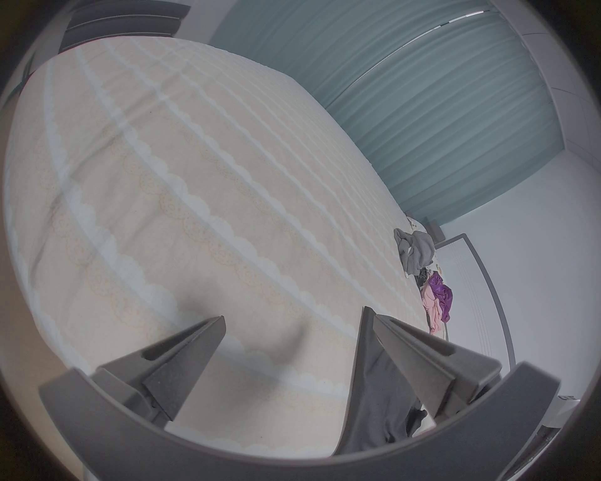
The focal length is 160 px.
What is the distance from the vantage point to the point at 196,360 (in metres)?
0.058

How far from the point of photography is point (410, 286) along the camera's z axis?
500 mm

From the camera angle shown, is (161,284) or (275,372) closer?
(161,284)

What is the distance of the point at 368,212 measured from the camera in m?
0.458

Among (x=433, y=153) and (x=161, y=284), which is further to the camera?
(x=433, y=153)

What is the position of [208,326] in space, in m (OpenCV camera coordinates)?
(-0.050, 0.046, 0.075)

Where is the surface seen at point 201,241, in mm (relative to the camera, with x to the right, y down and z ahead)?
(-80, 1, 119)

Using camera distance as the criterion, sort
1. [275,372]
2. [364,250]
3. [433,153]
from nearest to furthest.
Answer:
[275,372] → [364,250] → [433,153]

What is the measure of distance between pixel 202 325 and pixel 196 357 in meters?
0.018

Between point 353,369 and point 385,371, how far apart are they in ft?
0.214

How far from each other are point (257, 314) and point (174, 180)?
0.460 feet

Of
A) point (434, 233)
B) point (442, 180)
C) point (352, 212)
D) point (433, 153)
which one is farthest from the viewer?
point (434, 233)

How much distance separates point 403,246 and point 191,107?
0.686 m

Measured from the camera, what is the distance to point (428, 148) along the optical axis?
43.12 inches

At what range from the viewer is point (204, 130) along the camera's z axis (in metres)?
0.163

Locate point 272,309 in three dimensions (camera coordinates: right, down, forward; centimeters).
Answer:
(-2.5, 6.2, 13.9)

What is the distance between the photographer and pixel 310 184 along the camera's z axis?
27.9cm

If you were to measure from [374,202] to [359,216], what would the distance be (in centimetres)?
26.4

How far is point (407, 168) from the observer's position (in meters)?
1.281

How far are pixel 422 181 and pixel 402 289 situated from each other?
145.2 centimetres

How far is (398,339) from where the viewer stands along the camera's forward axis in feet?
0.217

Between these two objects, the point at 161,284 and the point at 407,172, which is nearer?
the point at 161,284

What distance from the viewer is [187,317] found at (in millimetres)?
90
